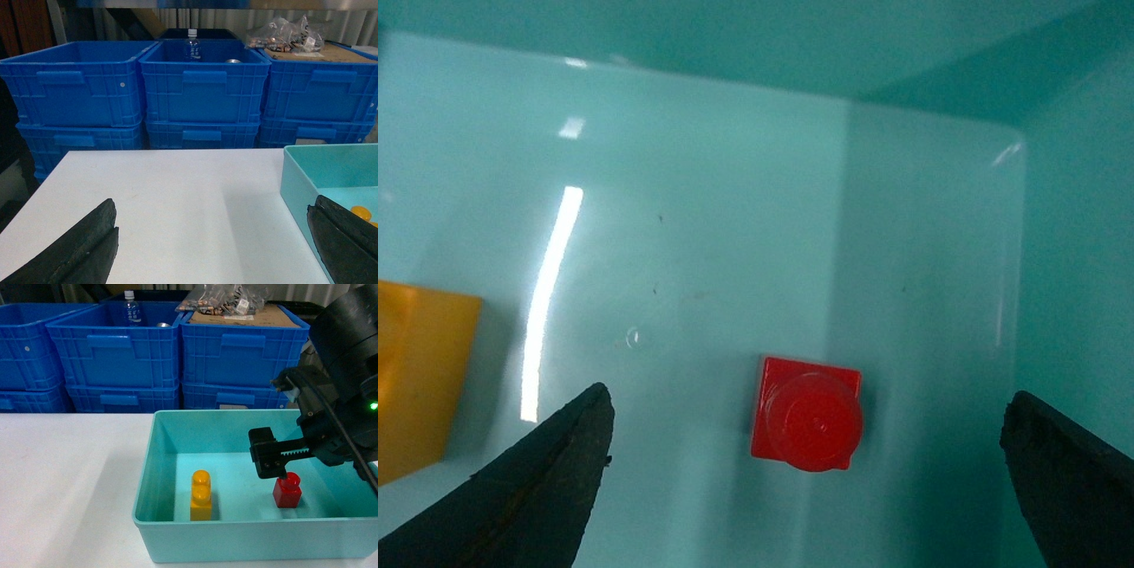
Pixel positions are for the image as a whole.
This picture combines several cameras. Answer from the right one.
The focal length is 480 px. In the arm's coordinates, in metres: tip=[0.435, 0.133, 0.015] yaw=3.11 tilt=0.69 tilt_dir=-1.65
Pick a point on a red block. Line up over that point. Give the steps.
Red block: pixel (808, 414)
Spot straight below the gripper: (788, 395)
Error right in the picture ≈ 0.005 m
Error up in the picture ≈ -0.006 m
Picture right, in the arm's axes = (cos(yaw), sin(yaw)) = (cos(3.11), sin(3.11)) = (-1.000, 0.032)
Picture up, in the arm's axes = (-sin(yaw), cos(yaw)) = (-0.032, -1.000)
Move = error right × picture right + error up × picture up = 0.005 × (-1.000, 0.032) + (-0.006) × (-0.032, -1.000) = (-0.005, 0.006) m
New position = tip + move = (0.435, 0.133) + (-0.005, 0.006) = (0.430, 0.139) m
Length of the move = √((-0.005)² + 0.006²) = 0.008 m
Lined up before the move (within 0.02 m)? 0.008 < 0.02, so yes
